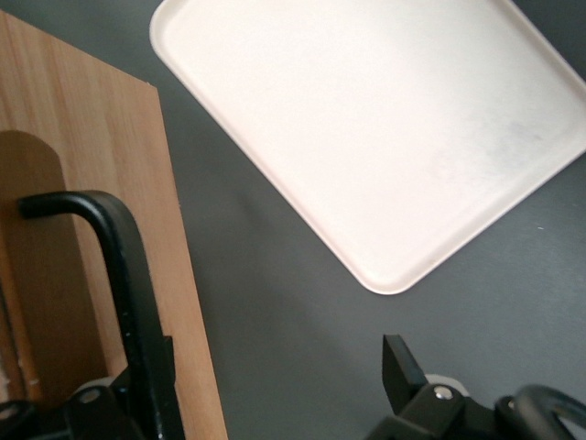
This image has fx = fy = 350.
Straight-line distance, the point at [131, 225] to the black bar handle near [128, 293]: 2.2 cm.
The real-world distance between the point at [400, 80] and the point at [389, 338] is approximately 28.5 cm.
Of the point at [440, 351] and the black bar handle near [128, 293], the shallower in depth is the black bar handle near [128, 293].
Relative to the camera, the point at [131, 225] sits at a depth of 11.5 cm.
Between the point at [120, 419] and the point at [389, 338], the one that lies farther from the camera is the point at [389, 338].
